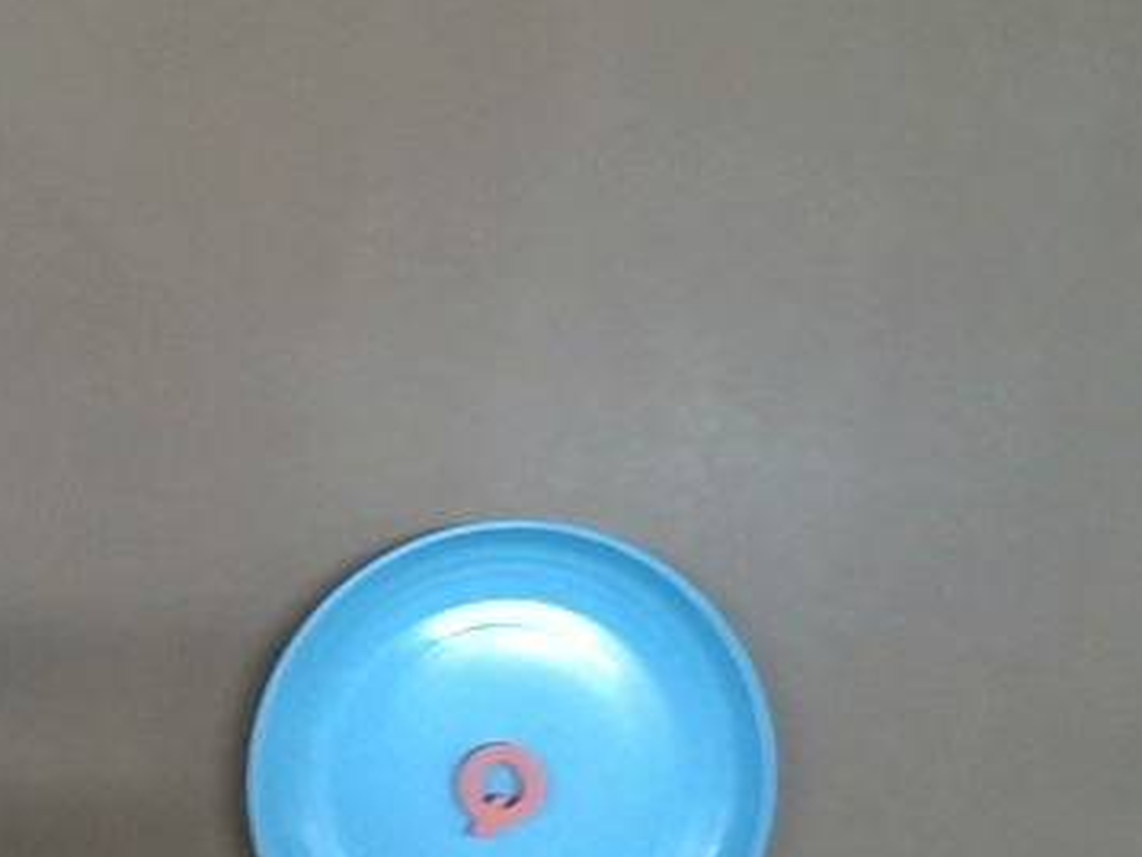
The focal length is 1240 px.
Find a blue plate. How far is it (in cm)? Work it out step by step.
Pixel: (516, 753)
Opposite edges: (251, 780), (772, 780)
Span in the image = 772 − 251 = 521 px
True span ≈ 19.7 cm
Distance = focal length × true span / span in the image = 1240 × 19.7 / 521 = 46.9 cm
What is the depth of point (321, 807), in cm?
47.3
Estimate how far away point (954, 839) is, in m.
0.499
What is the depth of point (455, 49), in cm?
47.2
